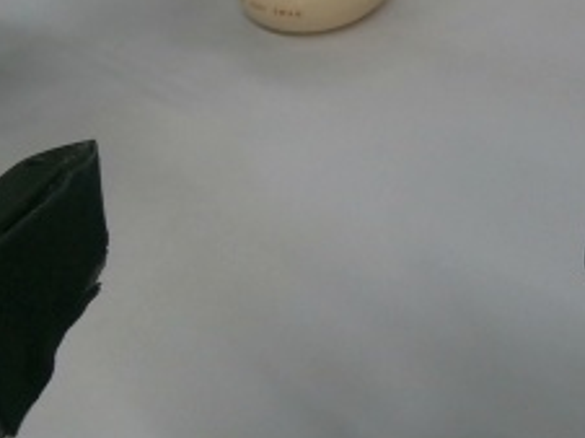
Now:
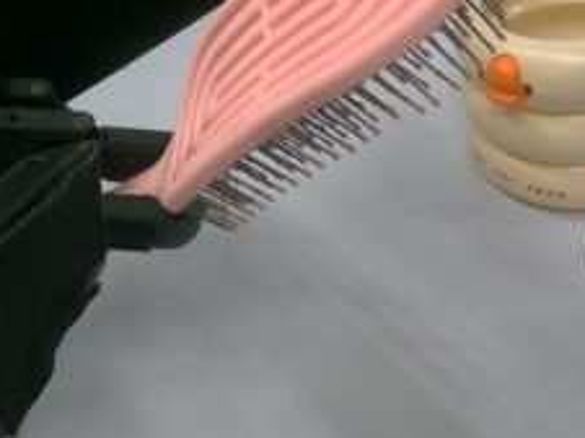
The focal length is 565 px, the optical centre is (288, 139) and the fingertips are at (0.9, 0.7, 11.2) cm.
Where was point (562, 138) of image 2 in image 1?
out of view
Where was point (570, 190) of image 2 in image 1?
[307, 10]
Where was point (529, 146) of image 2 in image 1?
out of view
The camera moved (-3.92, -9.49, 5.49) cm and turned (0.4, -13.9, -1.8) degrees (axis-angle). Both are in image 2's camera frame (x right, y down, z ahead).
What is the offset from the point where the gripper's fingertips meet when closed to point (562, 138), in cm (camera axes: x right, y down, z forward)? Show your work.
Match in image 1: out of view, so can't triangulate
Estimated depth: about 24.2 cm
Right of the camera = (x - centre x) * depth / focal length = (562 - 288) * 24.2 / 565 = 11.7 cm
Down from the camera = (y - centre y) * depth / focal length = (138 - 139) * 24.2 / 565 = 0.0 cm
From the fingertips = (right, down, depth) - fingertips = (11.7, 0.0, 24.2) - (0.9, 0.7, 11.2) = (10.8, -0.7, 13.0) cm
If I closed now, would that point be between the fingertips? no
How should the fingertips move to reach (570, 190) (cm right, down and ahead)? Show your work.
Match in image 1: (307, 10)
Lens distortion: small
Corrected for the turn = (307, 10) rotated by (-0.4, 13.9, 1.8) degrees = (452, 12)
Parallax in y = 12 - 190 = -178 px
Pixels from centre = 12 - 139 = -127 px
Depth = (focal length * move down - pixels from centre * move ahead) / parallax = (565 * (-9.49) - (-127) * 5.49) / (-178) = (-5361.85 - (-697.23)) / (-178) = -4664.62 / (-178) = 26.2 cm
Right of the camera = (x - centre x) * depth / focal length = (570 - 288) * 26.2 / 565 = 13.1 cm
Down from the camera = (y - centre y) * depth / focal length = (190 - 139) * 26.2 / 565 = 2.4 cm
From the fingertips = (right, down, depth) - fingertips = (13.1, 2.4, 26.2) - (0.9, 0.7, 11.2) = (12.2, 1.7, 15.0) cm
If I closed now, would that point be between the fingertips? no
